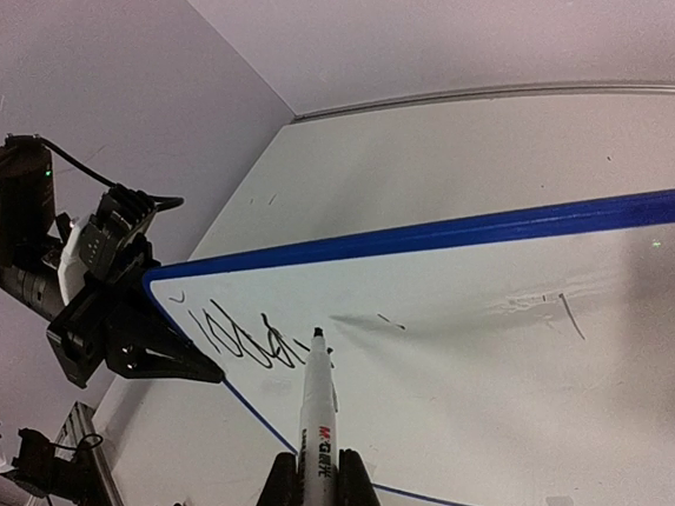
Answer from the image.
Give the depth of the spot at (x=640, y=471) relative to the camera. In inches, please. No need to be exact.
The z-distance from the camera to the spot at (x=640, y=471) is 5 inches.

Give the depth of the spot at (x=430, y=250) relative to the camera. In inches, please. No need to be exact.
The z-distance from the camera to the spot at (x=430, y=250) is 4 inches.

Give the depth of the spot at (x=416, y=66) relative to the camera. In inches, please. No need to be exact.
The z-distance from the camera to the spot at (x=416, y=66) is 22 inches.

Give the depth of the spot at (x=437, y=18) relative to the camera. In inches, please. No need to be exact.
The z-distance from the camera to the spot at (x=437, y=18) is 18 inches.

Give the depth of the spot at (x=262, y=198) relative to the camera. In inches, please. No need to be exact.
The z-distance from the camera to the spot at (x=262, y=198) is 27 inches.

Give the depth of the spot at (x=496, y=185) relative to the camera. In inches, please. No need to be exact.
The z-distance from the camera to the spot at (x=496, y=185) is 16 inches.

